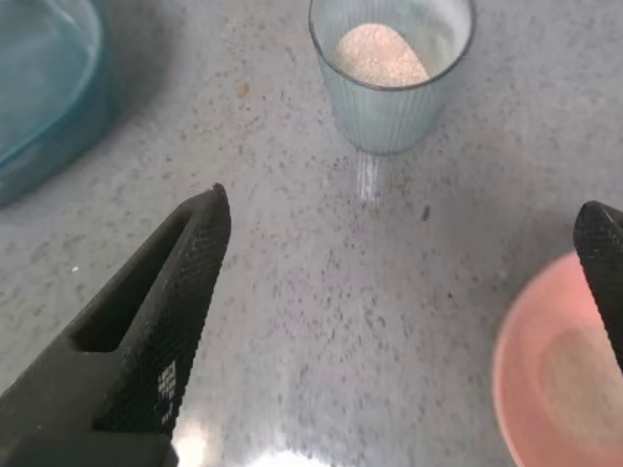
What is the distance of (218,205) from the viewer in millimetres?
113

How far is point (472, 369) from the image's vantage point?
0.985 ft

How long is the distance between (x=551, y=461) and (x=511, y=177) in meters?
0.181

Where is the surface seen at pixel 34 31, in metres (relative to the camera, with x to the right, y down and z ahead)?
(-0.202, -0.148, 0.371)

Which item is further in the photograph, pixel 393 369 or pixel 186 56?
pixel 186 56

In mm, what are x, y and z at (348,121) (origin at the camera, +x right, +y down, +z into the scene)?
(24, -71, 301)

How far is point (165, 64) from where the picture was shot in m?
0.368

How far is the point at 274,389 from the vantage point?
313 mm

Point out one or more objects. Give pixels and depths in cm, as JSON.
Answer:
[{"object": "cup", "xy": [389, 102], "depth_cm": 25.1}, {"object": "bowl", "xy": [520, 329], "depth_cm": 25.4}]

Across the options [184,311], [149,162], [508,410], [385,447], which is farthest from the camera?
[149,162]

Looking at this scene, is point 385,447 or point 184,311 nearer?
point 184,311

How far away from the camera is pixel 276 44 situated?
362mm

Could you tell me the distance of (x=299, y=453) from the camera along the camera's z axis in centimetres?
30.3

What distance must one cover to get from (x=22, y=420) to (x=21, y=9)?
40.0 cm

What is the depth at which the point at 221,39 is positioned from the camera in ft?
1.207

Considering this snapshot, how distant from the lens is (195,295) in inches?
3.89

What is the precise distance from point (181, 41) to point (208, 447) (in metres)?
0.288

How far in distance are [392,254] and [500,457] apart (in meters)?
0.145
